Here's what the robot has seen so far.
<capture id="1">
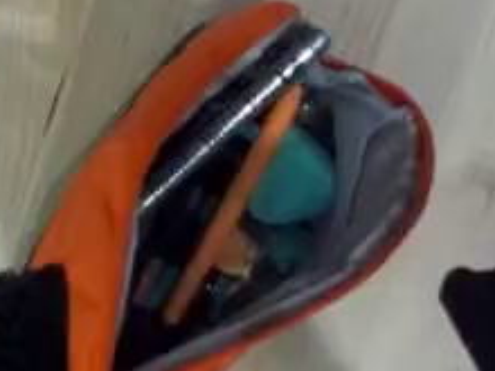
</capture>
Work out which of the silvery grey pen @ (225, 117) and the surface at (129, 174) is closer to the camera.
the surface at (129, 174)
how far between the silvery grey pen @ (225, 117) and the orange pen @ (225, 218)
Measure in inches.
approximately 1.7in
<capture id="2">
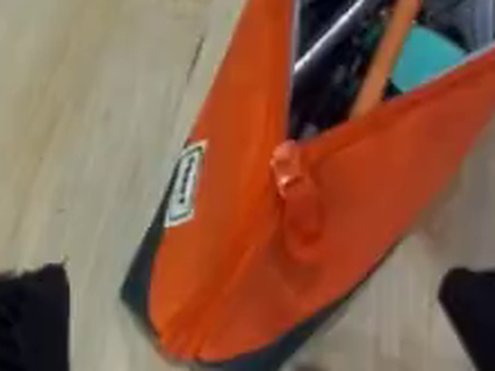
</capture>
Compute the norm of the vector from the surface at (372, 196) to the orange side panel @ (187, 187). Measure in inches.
approximately 2.9in
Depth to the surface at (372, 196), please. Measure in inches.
approximately 13.1in
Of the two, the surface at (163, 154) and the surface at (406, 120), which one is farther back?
the surface at (163, 154)
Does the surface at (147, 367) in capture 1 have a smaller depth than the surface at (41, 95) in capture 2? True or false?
true
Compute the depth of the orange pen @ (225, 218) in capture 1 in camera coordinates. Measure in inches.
approximately 13.7in
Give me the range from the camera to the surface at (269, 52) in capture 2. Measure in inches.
approximately 12.8in
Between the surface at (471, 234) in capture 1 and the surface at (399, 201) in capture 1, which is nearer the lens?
the surface at (399, 201) in capture 1
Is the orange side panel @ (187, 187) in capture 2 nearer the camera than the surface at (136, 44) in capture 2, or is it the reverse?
the orange side panel @ (187, 187) in capture 2
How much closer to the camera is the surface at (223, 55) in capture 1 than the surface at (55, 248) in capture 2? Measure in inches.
3.3in
